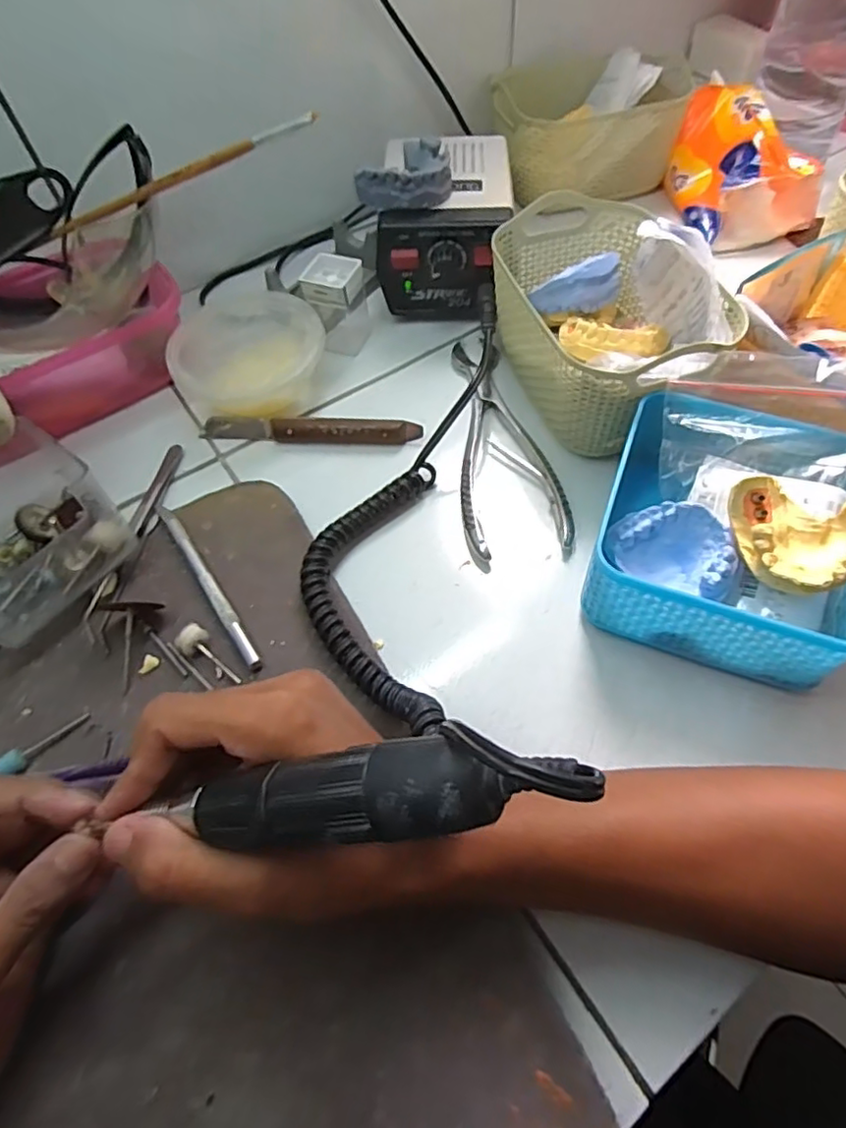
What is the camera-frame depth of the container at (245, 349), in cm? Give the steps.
Opposite edges: (166, 356), (323, 356)
True size across the line of sight ≈ 11.3 cm
Size in the image = 323 - 166 = 157 px
Focal length ≈ 610 px
Distance from the camera = focal length * true size / size in the image = 610 * 11.3 / 157 = 43.9 cm
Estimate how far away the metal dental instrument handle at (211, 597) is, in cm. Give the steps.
Opposite edges: (161, 506), (258, 672)
True size across the line of sight ≈ 11.1 cm
Size in the image = sqrt((258 - 161)^2 + (672 - 506)^2) = 192 px
Distance from the camera = focal length * true size / size in the image = 610 * 11.1 / 192 = 35.3 cm
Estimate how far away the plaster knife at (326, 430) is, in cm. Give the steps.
Opposite edges: (203, 428), (423, 434)
True size across the line of sight ≈ 15.1 cm
Size in the image = sqrt((423 - 203)^2 + (434 - 428)^2) = 220 px
Distance from the camera = focal length * true size / size in the image = 610 * 15.1 / 220 = 41.9 cm
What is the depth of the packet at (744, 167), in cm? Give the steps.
Opposite edges: (744, 84), (744, 250)
True size across the line of sight ≈ 14.9 cm
Size in the image = 250 - 84 = 166 px
Distance from the camera = focal length * true size / size in the image = 610 * 14.9 / 166 = 54.8 cm
